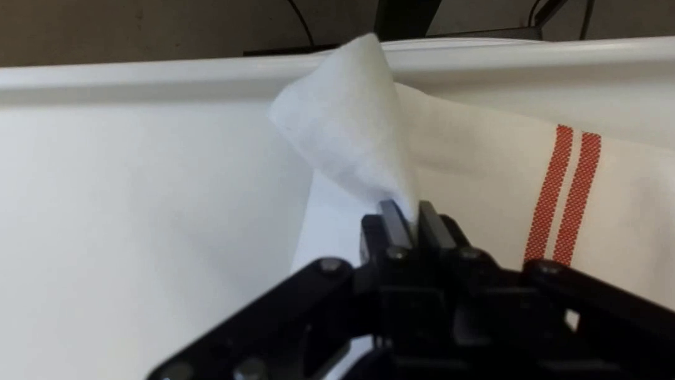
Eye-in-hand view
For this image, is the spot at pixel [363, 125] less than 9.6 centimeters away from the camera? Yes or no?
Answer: no
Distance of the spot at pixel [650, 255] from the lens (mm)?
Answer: 257 millimeters
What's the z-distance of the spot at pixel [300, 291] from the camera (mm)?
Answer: 112 millimeters
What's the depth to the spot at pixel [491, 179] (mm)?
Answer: 267 millimeters
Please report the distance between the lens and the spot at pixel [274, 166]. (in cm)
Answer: 27.0 centimeters
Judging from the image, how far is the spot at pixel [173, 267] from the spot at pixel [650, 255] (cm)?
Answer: 26.6 centimeters
